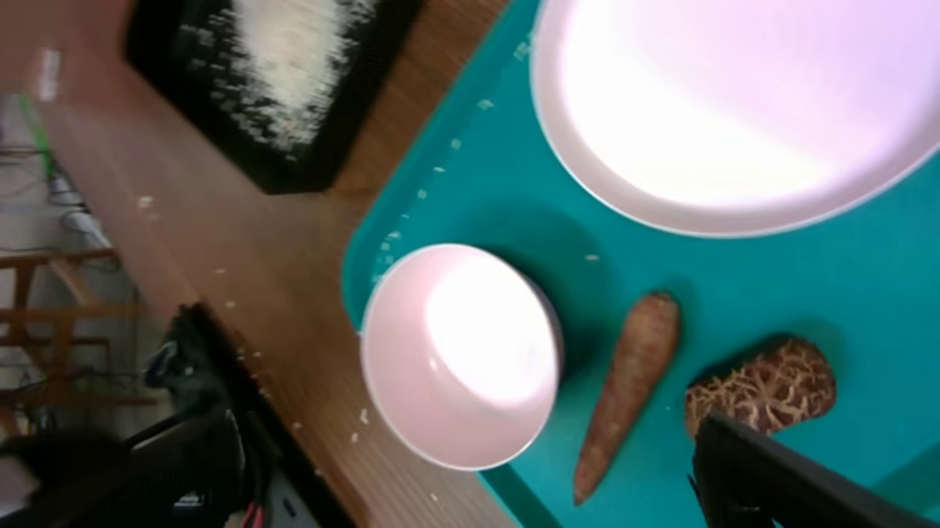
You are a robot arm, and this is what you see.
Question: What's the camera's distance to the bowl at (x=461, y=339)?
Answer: 293 mm

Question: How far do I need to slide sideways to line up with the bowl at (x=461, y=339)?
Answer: 3 mm to the left

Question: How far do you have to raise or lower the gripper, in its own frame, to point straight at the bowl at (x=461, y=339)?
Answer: 94 mm down

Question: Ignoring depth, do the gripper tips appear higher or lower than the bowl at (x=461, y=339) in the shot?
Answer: lower

